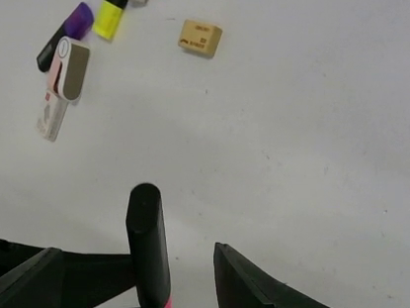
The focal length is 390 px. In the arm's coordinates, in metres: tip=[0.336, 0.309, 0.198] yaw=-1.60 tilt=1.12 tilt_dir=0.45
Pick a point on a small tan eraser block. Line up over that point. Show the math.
Small tan eraser block: pixel (200, 38)
Going straight down, the gripper lands at: (147, 252)
Gap right in the image ≈ -0.077 m (measured parallel to the ground, though from here the point appears right of the landing spot)
Gap up in the image ≈ 0.160 m
Image right, in the arm's axes = (cos(yaw), sin(yaw)) = (cos(-1.60), sin(-1.60)) = (-0.029, -1.000)
Image up, in the arm's axes = (-sin(yaw), cos(yaw)) = (1.000, -0.029)
Move = gap right × image right + gap up × image up = -0.077 × (-0.029, -1.000) + 0.160 × (1.000, -0.029) = (0.162, 0.072) m
Goal = tip + move = (0.336, 0.309) + (0.162, 0.072) = (0.498, 0.381) m
Distance to move = √(0.162² + 0.072²) = 0.177 m
Lined up before the move (within 0.02 m)? 0.177 ≥ 0.02, so no
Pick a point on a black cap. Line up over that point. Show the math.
Black cap: pixel (149, 229)
Going straight down, the gripper lands at: (147, 252)
Gap right in the image ≈ 0.007 m
Gap up in the image ≈ 0.009 m
Image right, in the arm's axes = (cos(yaw), sin(yaw)) = (cos(-1.60), sin(-1.60)) = (-0.029, -1.000)
Image up, in the arm's axes = (-sin(yaw), cos(yaw)) = (1.000, -0.029)
Move = gap right × image right + gap up × image up = 0.007 × (-0.029, -1.000) + 0.009 × (1.000, -0.029) = (0.009, -0.007) m
Goal = tip + move = (0.336, 0.309) + (0.009, -0.007) = (0.345, 0.302) m
Distance to move = √(0.009² + (-0.007)²) = 0.011 m
Lined up before the move (within 0.02 m)? 0.011 < 0.02, so yes
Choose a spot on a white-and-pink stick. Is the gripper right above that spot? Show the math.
White-and-pink stick: pixel (62, 87)
Going straight down, the gripper lands at: (147, 252)
Gap right in the image ≈ -0.252 m
Gap up in the image ≈ 0.160 m
Image right, in the arm's axes = (cos(yaw), sin(yaw)) = (cos(-1.60), sin(-1.60)) = (-0.029, -1.000)
Image up, in the arm's axes = (-sin(yaw), cos(yaw)) = (1.000, -0.029)
Move = gap right × image right + gap up × image up = -0.252 × (-0.029, -1.000) + 0.160 × (1.000, -0.029) = (0.167, 0.247) m
Goal = tip + move = (0.336, 0.309) + (0.167, 0.247) = (0.503, 0.556) m
Distance to move = √(0.167² + 0.247²) = 0.298 m
Lined up (within 0.02 m)? 0.298 ≥ 0.02, so no
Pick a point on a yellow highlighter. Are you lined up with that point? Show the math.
Yellow highlighter: pixel (111, 12)
Going straight down, the gripper lands at: (147, 252)
Gap right in the image ≈ -0.179 m
Gap up in the image ≈ 0.220 m
Image right, in the arm's axes = (cos(yaw), sin(yaw)) = (cos(-1.60), sin(-1.60)) = (-0.029, -1.000)
Image up, in the arm's axes = (-sin(yaw), cos(yaw)) = (1.000, -0.029)
Move = gap right × image right + gap up × image up = -0.179 × (-0.029, -1.000) + 0.220 × (1.000, -0.029) = (0.225, 0.173) m
Goal = tip + move = (0.336, 0.309) + (0.225, 0.173) = (0.561, 0.482) m
Distance to move = √(0.225² + 0.173²) = 0.284 m
Lined up (within 0.02 m)? 0.284 ≥ 0.02, so no
